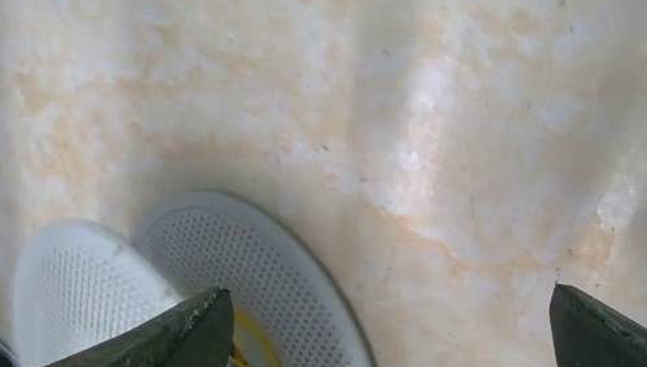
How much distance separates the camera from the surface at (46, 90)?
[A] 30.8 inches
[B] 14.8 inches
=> B
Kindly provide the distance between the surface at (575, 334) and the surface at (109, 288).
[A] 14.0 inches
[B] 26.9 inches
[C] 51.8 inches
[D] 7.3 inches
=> D
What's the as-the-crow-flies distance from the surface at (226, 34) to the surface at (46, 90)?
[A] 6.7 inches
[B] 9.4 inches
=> A
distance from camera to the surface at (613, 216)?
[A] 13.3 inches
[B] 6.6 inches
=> B
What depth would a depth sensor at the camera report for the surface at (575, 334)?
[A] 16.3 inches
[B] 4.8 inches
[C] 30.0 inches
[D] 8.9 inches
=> B
